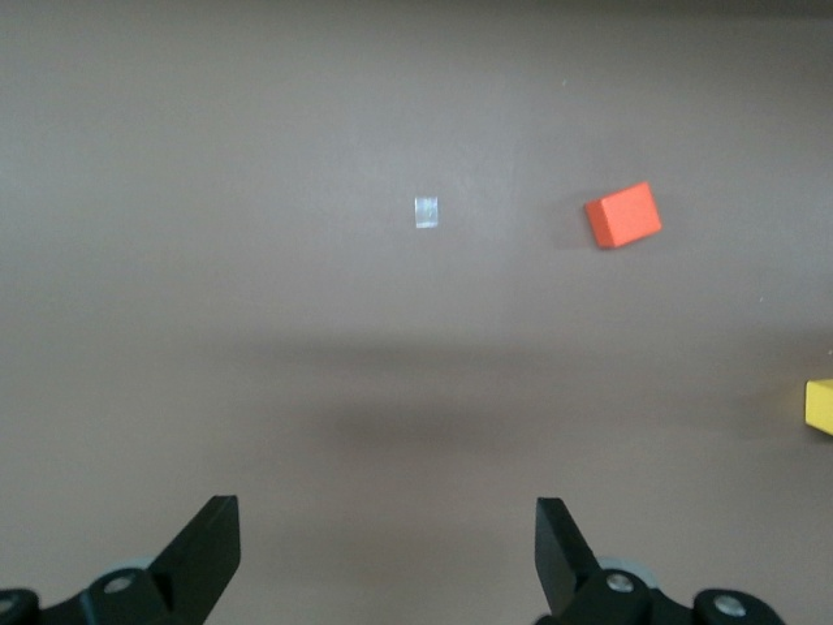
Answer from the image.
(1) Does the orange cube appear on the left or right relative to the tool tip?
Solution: right
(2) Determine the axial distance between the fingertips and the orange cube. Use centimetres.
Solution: 33.7cm
